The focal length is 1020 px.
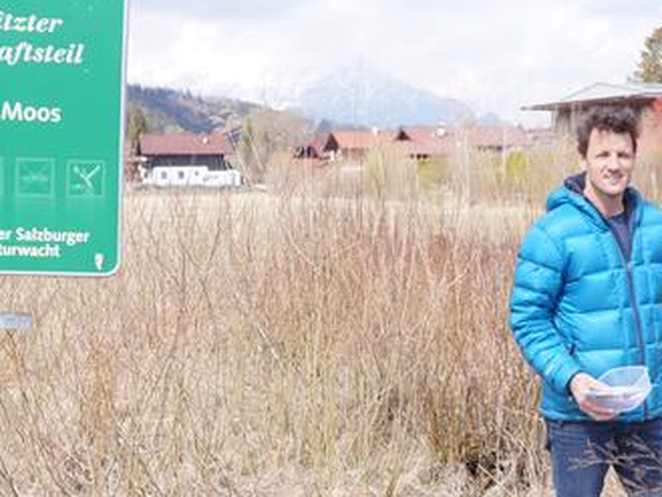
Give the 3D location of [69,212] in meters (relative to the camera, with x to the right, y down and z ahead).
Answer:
(-0.52, -0.07, 2.11)

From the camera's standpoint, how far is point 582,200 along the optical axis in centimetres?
295

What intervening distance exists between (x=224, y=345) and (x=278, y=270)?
0.44 metres

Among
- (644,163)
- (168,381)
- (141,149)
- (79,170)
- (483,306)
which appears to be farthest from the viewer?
(644,163)

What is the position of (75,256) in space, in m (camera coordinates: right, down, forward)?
(-0.51, 0.02, 2.12)

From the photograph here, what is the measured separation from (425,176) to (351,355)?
124 centimetres

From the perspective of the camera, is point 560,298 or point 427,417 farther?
point 427,417

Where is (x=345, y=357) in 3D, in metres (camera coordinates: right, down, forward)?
(0.07, 0.50, 4.66)

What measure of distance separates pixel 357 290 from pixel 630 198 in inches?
73.9

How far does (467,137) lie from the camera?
575cm

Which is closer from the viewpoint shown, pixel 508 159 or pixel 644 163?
pixel 508 159

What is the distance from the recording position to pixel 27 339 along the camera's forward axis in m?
4.44

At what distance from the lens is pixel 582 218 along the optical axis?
293cm

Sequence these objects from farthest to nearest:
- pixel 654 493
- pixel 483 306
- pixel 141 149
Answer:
pixel 141 149
pixel 483 306
pixel 654 493

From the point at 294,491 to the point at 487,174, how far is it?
2.19 metres

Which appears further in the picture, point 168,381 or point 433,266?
point 433,266

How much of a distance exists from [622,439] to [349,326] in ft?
6.18

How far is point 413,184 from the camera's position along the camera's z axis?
5.28m

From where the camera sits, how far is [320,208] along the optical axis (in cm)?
500

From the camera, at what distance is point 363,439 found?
461cm

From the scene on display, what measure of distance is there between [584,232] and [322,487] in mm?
2026

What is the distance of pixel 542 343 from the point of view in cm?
286

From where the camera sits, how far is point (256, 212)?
5.05m
